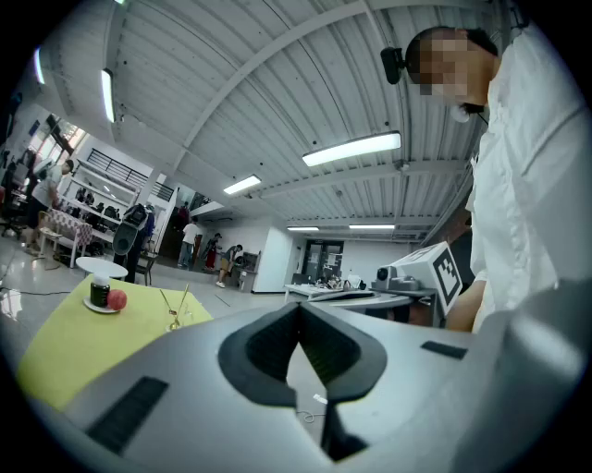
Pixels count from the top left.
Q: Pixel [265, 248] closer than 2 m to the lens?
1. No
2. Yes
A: 1. No
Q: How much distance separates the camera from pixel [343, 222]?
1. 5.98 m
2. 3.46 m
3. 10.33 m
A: 2. 3.46 m
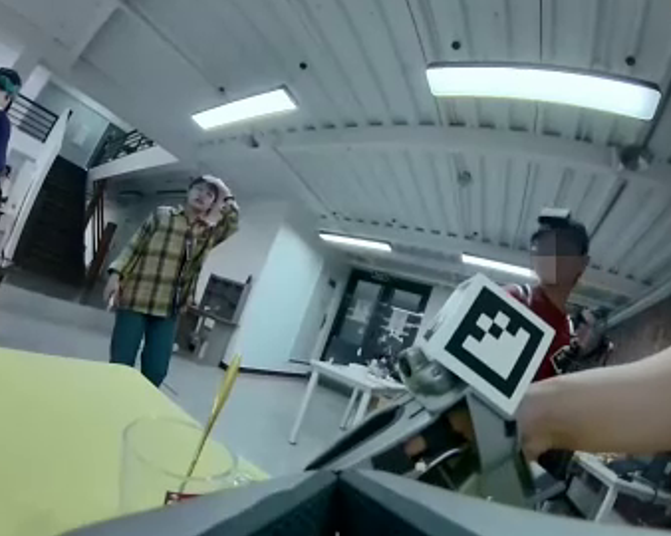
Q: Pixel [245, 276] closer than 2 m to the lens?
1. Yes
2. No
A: 2. No
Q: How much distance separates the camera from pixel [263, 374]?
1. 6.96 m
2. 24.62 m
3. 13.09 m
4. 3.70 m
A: 4. 3.70 m
